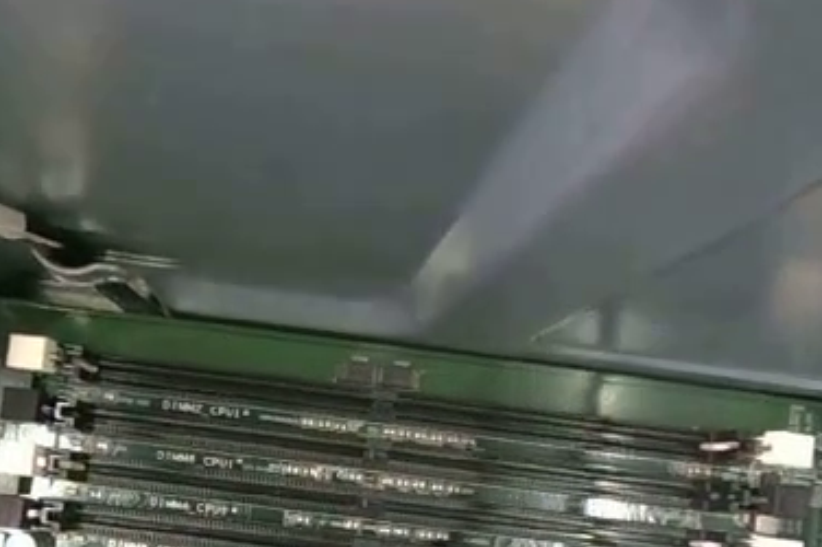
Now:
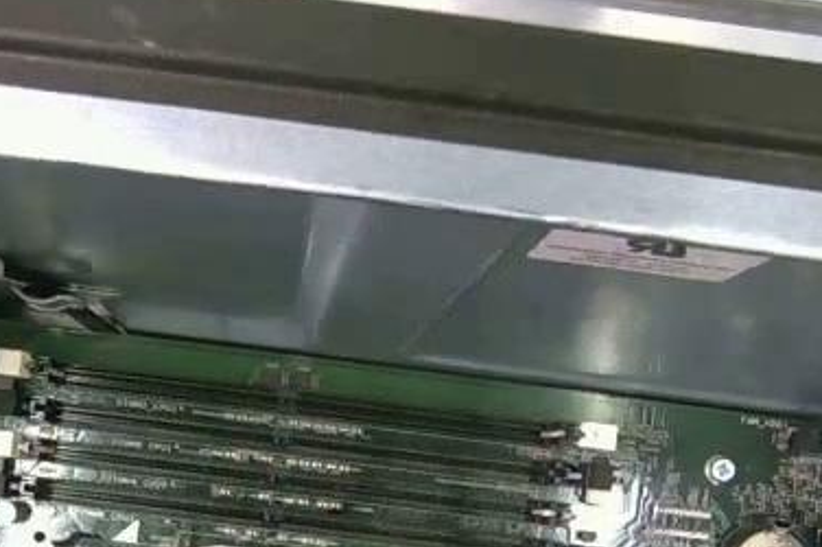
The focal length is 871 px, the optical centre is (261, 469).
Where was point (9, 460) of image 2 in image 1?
[27, 479]
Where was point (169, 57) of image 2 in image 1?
out of view
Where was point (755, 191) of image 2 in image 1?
out of view
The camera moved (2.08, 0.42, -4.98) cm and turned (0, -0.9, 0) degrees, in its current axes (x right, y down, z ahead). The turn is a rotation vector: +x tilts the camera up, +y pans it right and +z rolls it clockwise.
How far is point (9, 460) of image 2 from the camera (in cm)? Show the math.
Same point in image 1: (27, 479)
Lens distortion: small
Without the rotation = (27, 479) rotated by (0, 0.9, 0) degrees = (42, 479)
Shift in x = 42 - 9 = 33 px
Pixels from centre = 42 - 261 = -219 px
Depth = (focal length * move right - pixels from centre * move ahead) / shift = (871 * 2.08 - (-219) * (-4.98)) / 33 = (1811.68 - 1090.62) / 33 = 721.06 / 33 = 21.9 cm
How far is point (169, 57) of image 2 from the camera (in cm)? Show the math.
Same point in image 1: out of view, so can't triangulate
Depth: about 8.2 cm
